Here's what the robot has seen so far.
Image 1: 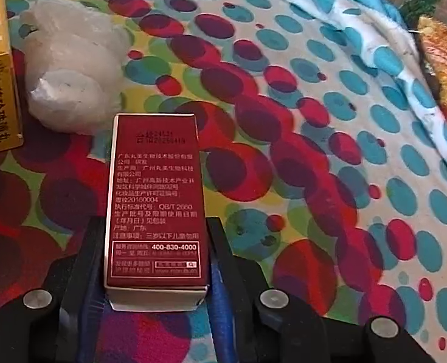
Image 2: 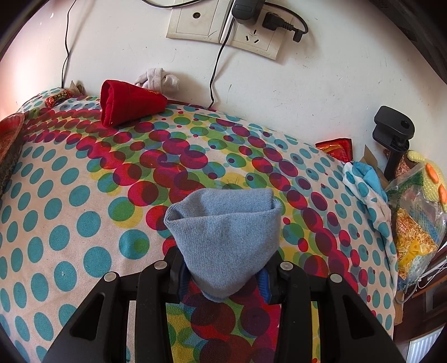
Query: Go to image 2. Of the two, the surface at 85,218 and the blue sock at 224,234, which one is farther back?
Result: The surface at 85,218
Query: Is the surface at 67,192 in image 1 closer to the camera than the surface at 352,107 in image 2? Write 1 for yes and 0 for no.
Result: 1
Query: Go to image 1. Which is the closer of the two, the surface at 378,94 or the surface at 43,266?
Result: The surface at 43,266
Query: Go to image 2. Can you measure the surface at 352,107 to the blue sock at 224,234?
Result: 317 mm
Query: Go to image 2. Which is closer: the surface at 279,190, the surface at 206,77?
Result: The surface at 279,190
